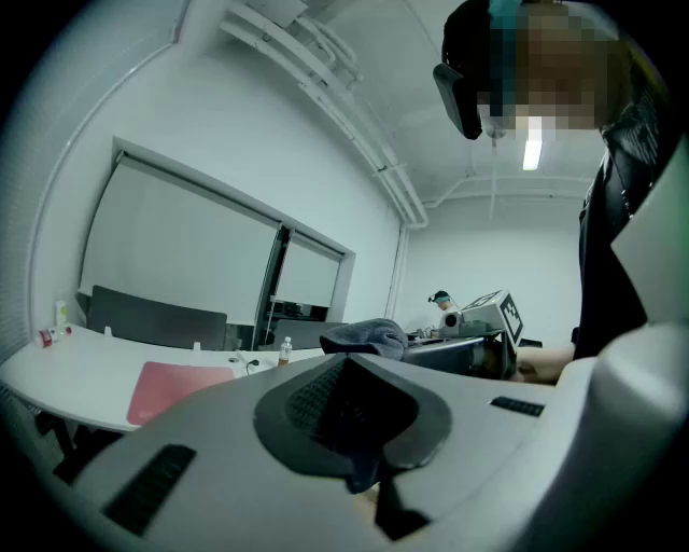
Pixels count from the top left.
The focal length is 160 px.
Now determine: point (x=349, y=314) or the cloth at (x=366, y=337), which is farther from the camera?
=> point (x=349, y=314)
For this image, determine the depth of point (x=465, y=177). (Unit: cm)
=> 203
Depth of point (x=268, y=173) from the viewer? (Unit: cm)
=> 96
